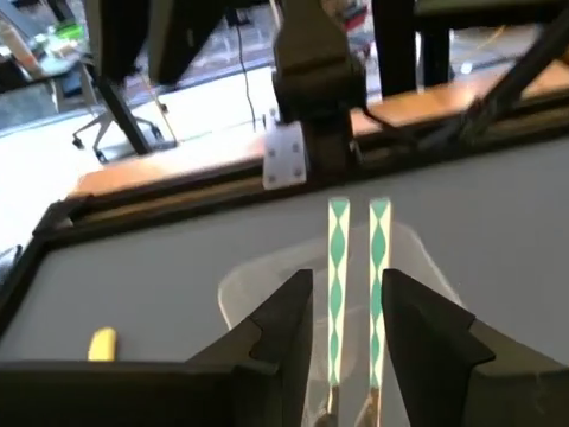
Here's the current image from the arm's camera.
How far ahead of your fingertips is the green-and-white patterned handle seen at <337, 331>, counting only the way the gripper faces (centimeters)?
Approximately 10.2 cm.

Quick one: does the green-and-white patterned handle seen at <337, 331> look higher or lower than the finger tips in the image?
Lower.

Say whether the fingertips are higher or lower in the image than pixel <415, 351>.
Higher.

